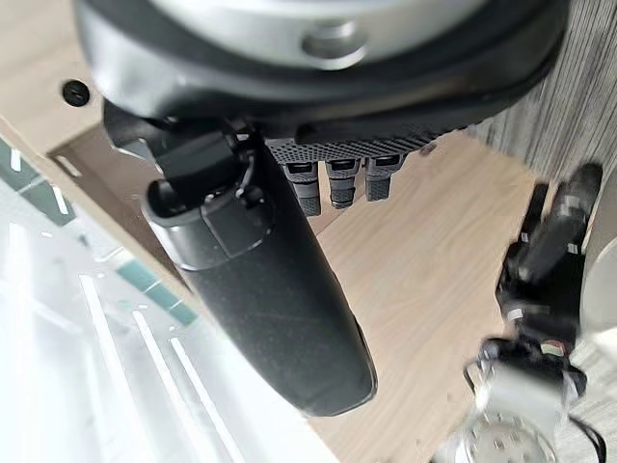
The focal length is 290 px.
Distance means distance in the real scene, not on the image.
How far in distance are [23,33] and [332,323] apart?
1.182 ft

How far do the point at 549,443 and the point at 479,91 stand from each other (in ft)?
1.024

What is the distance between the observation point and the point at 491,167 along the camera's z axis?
27.16 inches

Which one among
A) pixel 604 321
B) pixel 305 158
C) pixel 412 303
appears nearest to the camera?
pixel 305 158

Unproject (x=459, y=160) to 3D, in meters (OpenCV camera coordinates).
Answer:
(0.364, -0.196, 0.707)

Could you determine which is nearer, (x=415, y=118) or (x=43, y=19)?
(x=415, y=118)

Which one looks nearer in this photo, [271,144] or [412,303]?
[271,144]

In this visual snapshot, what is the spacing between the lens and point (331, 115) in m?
0.050

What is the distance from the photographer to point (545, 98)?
24.48 inches

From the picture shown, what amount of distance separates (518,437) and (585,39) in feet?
2.214

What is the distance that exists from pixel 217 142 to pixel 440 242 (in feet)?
2.090

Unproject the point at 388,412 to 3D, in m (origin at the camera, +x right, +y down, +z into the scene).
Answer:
(0.132, 0.279, 0.480)

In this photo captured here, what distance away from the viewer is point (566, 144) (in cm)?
64.5

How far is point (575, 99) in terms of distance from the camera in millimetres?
582

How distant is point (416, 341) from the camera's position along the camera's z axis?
20.74 inches

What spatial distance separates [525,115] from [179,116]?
855 millimetres

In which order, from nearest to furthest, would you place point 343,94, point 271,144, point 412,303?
point 343,94 < point 271,144 < point 412,303

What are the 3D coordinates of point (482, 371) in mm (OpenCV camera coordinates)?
(168, 126, 284)

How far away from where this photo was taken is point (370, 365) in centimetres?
9.1

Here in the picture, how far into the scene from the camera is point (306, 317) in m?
0.065

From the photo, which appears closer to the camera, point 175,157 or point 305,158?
point 175,157

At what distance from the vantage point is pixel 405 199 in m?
0.672
